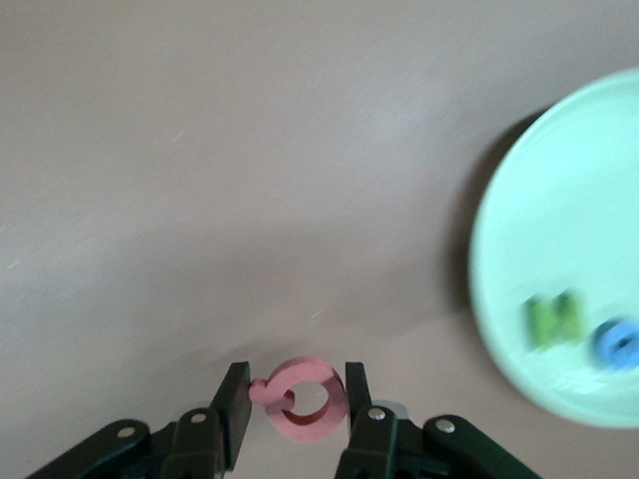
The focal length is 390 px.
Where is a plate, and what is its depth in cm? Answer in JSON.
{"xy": [560, 229], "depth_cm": 23.0}
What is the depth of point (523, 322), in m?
0.232
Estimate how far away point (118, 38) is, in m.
0.209
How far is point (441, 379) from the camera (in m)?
0.238
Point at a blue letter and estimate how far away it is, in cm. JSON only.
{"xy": [621, 343], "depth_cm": 23.8}
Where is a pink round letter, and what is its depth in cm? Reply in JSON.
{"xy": [303, 430], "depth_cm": 15.3}
